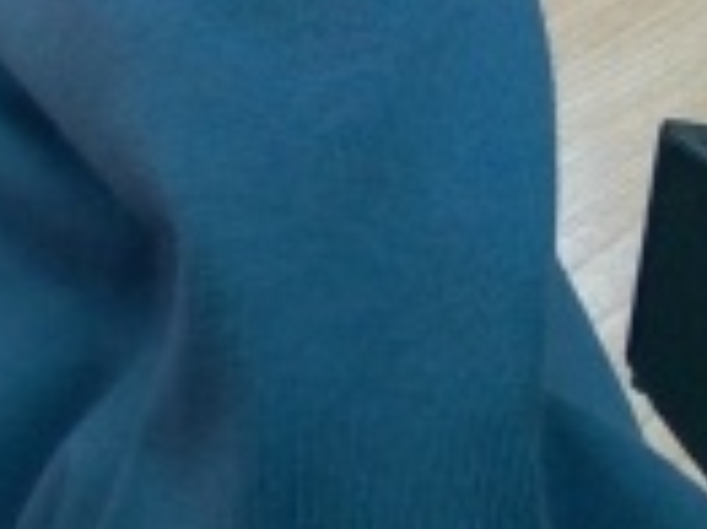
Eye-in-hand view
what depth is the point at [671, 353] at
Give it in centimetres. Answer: 10.4 cm.
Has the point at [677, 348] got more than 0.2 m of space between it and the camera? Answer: No.
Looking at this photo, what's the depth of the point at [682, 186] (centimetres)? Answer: 10.0 cm.
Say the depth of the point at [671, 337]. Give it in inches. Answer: 4.1 in.
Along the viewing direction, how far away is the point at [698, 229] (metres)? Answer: 0.099 m.
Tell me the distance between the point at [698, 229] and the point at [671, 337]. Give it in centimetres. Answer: 1.0 cm.
